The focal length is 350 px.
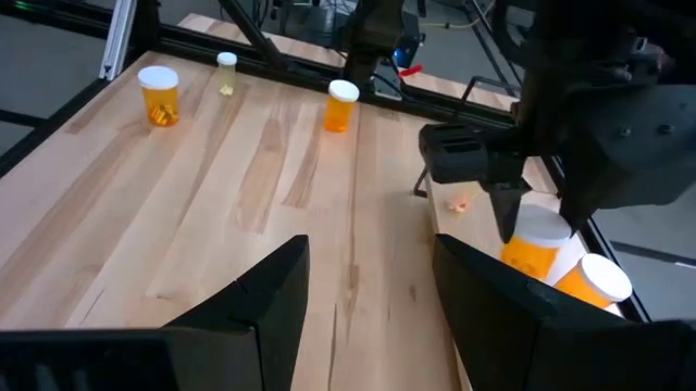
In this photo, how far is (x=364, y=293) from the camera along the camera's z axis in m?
0.369

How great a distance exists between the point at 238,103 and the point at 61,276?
33.2 cm

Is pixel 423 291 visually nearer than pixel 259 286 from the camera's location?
No

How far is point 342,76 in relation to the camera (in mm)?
635

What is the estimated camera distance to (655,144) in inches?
6.51

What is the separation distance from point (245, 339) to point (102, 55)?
0.655 m

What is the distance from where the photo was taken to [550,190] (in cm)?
58.2

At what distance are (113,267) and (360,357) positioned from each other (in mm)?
243

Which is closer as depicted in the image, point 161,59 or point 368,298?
point 368,298

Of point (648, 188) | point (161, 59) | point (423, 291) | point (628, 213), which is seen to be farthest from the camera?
point (628, 213)

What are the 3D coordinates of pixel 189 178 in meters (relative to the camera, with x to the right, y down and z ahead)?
(-0.188, -0.017, 0.422)

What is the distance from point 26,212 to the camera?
342mm

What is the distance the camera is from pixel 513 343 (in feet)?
0.216

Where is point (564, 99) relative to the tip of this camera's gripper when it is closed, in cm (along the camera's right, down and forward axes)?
(11.2, -7.1, 8.7)

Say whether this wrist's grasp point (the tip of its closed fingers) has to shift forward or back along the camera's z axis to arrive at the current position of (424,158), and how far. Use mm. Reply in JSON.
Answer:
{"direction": "forward", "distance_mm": 125}

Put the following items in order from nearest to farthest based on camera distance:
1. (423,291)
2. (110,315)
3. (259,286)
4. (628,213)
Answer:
(259,286) → (110,315) → (423,291) → (628,213)

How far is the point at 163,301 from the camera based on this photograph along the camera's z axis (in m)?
0.315

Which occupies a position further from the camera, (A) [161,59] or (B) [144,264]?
(A) [161,59]

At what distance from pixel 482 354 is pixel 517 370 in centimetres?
1.3

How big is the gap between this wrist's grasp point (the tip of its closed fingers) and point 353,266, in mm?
287

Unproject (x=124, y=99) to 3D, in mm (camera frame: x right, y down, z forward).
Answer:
(-312, -131, 492)

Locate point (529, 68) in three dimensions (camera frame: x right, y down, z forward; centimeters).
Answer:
(11.1, -7.5, 21.3)

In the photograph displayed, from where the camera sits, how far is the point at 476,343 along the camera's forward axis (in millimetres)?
80

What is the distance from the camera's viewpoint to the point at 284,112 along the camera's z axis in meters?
0.561

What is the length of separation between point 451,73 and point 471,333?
329.7 cm

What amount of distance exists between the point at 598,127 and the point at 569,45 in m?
0.047

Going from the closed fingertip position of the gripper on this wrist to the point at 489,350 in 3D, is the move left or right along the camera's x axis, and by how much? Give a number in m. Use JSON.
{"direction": "right", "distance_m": 0.020}
